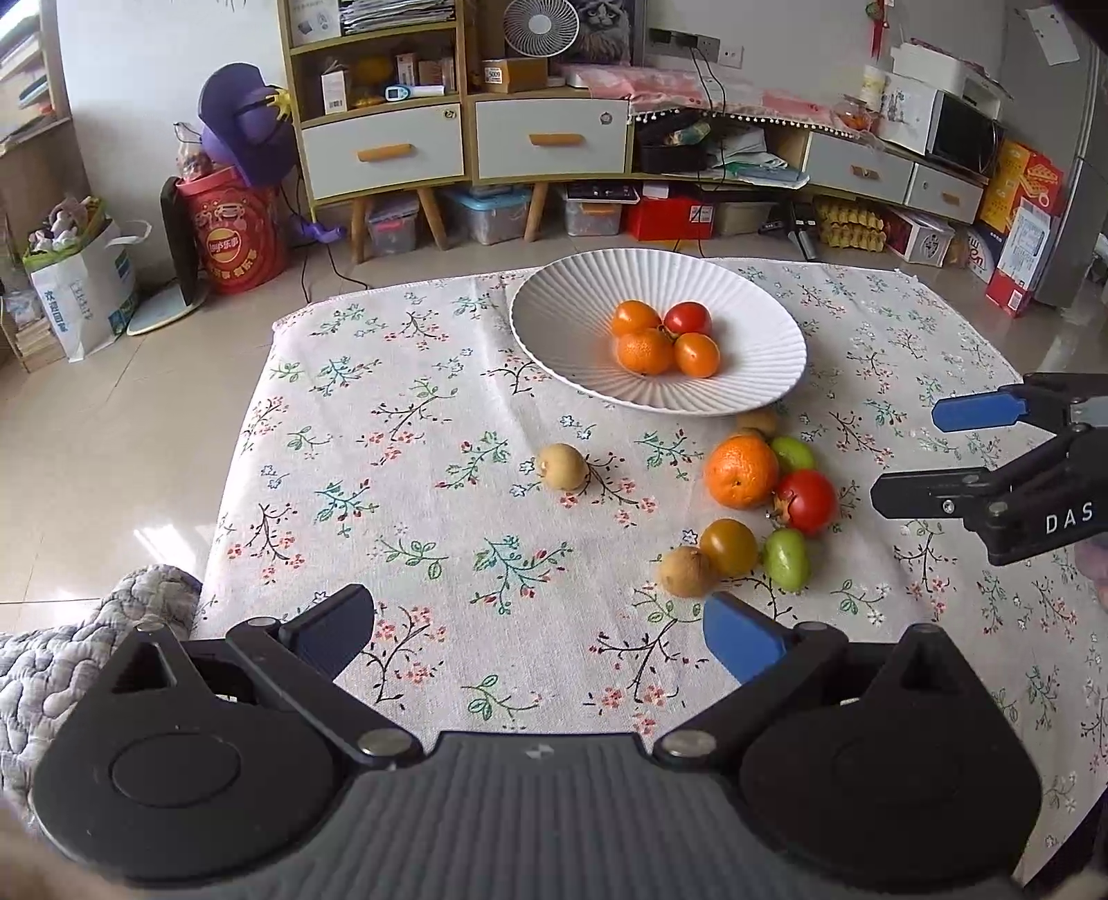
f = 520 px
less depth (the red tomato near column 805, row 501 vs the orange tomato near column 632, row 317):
The red tomato
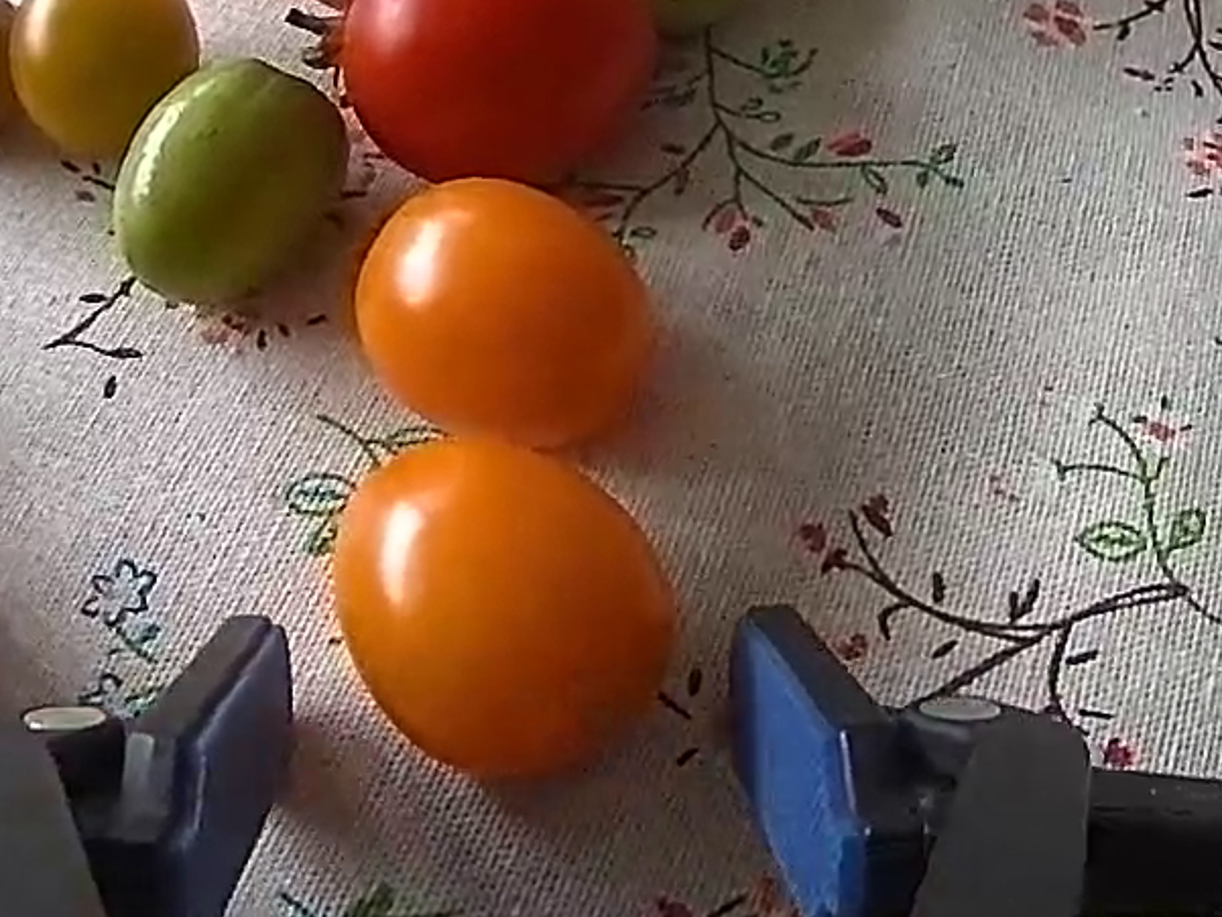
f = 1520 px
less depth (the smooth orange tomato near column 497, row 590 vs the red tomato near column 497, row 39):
The smooth orange tomato
